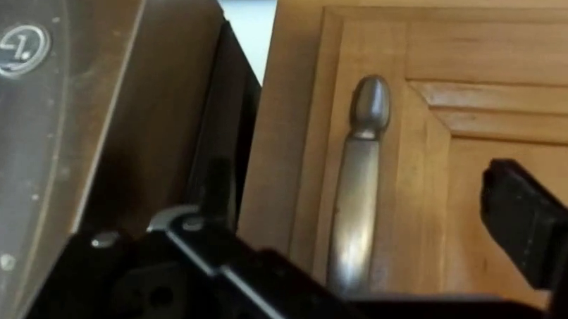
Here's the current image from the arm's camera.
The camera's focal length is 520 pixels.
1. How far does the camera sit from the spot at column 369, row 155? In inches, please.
Maybe 8 inches.
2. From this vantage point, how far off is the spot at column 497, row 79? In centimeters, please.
21 centimeters from the camera.
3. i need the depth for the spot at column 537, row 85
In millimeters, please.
It's about 204 millimeters away.
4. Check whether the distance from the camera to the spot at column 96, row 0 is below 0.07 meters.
No
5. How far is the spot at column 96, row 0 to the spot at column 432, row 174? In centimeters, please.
That's roughly 13 centimeters.
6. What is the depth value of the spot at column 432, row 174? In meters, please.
Close to 0.20 meters.
